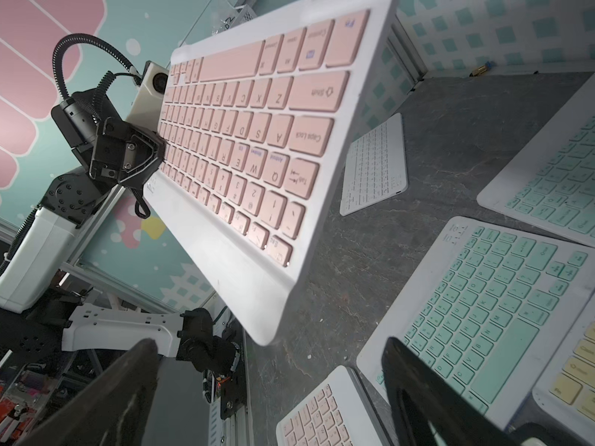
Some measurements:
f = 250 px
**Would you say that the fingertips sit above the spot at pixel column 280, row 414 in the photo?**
yes

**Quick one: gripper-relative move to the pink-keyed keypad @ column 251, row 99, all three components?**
left 0.5 inches, up 3.1 inches and forward 3.9 inches

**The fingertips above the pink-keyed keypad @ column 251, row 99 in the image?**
no

